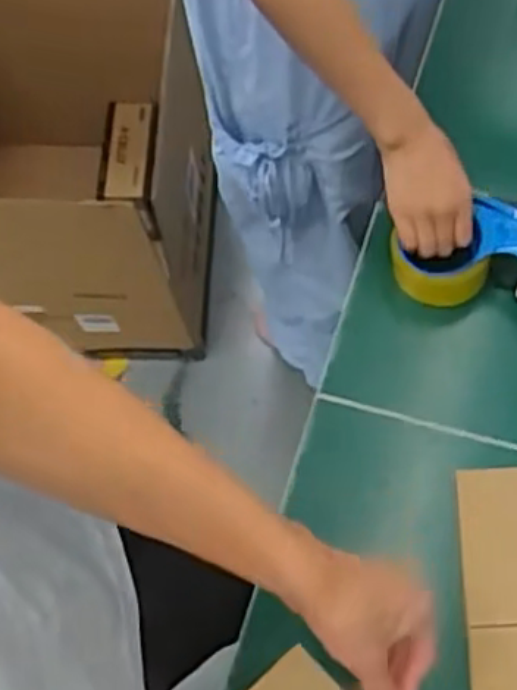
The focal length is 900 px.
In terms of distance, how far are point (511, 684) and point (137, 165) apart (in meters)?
1.263

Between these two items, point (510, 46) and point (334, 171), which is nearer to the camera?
point (334, 171)

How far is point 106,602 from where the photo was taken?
1.811 ft

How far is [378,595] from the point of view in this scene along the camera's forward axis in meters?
0.541

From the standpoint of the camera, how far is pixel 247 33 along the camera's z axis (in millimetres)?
886

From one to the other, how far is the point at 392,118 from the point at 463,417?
11.37 inches

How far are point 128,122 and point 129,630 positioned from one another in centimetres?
140.0

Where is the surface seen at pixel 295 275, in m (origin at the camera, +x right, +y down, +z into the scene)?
(0.056, -0.099, 1.302)

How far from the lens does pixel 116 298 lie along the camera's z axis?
57.42 inches

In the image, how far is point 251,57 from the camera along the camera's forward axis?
911mm

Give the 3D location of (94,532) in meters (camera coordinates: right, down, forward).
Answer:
(-0.101, 0.118, 0.575)

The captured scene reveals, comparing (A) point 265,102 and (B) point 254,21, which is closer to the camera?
(B) point 254,21

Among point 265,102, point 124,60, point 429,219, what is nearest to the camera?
point 429,219

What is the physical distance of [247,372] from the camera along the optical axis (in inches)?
66.87

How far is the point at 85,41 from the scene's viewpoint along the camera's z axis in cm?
163.3

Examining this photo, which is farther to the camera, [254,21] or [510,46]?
[510,46]

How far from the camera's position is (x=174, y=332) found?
5.095 ft

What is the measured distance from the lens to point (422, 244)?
81.4 cm

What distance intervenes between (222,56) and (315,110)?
0.106 metres

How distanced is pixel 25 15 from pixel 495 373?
1123 mm

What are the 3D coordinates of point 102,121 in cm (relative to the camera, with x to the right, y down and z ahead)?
(-29.7, -43.4, 183.7)

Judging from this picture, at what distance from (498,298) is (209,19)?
15.46 inches

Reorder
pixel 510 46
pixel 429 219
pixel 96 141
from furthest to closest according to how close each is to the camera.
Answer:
pixel 96 141 > pixel 510 46 > pixel 429 219
